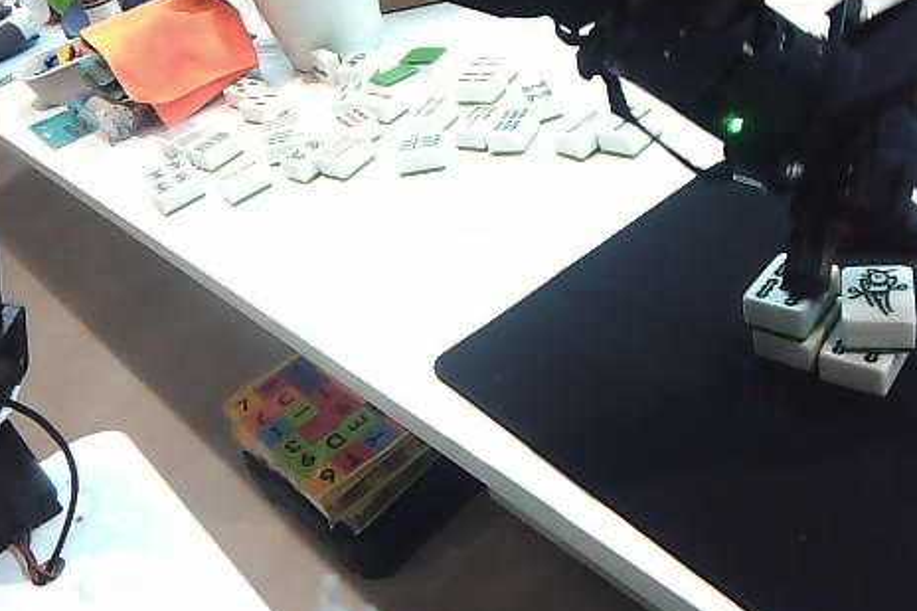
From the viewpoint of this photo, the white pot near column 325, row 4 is 99.0 cm away.
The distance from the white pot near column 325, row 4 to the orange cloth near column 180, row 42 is 17.1 cm.
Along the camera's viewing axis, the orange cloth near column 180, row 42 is 101.5 cm out.
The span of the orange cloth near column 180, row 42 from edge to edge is 15.9 cm.
